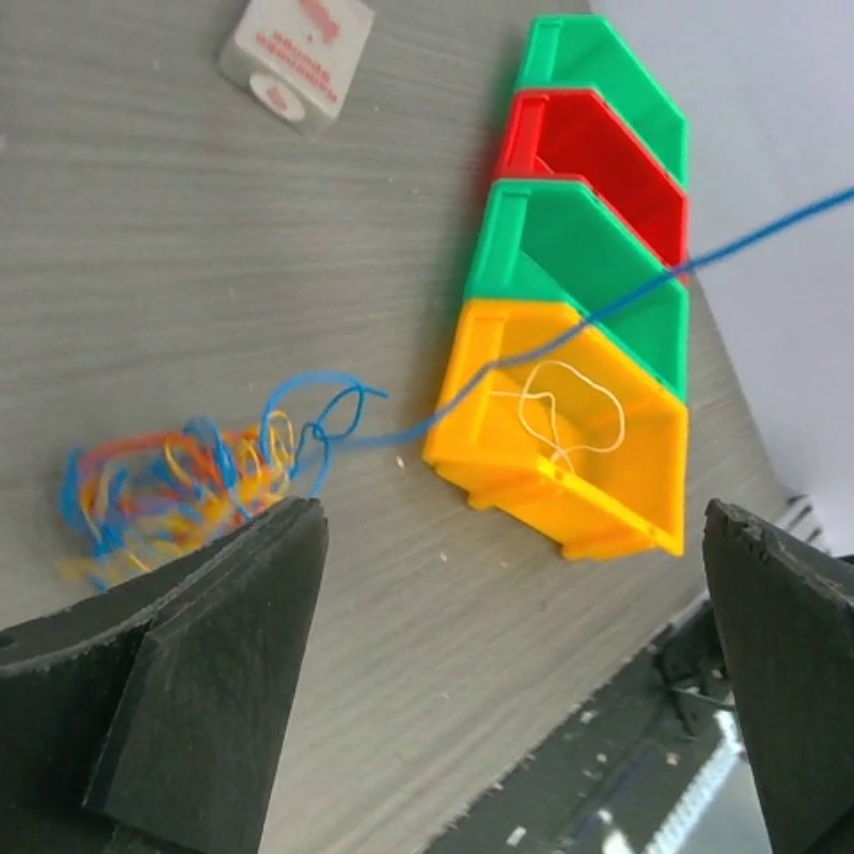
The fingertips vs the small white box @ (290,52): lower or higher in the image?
lower
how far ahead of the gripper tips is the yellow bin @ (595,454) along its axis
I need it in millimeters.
about 250 mm
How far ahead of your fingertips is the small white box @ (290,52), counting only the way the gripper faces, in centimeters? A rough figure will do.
about 35 cm
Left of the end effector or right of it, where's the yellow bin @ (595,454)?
right
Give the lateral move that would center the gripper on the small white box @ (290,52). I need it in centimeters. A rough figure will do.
left by 13 cm
